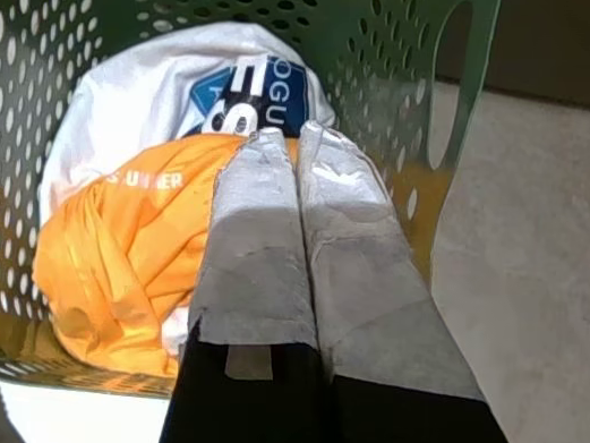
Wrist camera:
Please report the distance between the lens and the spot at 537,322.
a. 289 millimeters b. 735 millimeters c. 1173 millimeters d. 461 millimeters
b

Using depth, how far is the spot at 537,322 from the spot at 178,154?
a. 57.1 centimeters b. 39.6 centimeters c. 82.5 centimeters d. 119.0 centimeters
b

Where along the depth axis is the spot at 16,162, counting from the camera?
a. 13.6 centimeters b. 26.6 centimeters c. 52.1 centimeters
c

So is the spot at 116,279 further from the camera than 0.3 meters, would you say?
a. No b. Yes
b

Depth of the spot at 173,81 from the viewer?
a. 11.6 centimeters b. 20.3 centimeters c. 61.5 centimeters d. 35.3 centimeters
c

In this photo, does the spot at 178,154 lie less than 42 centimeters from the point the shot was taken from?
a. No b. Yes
a

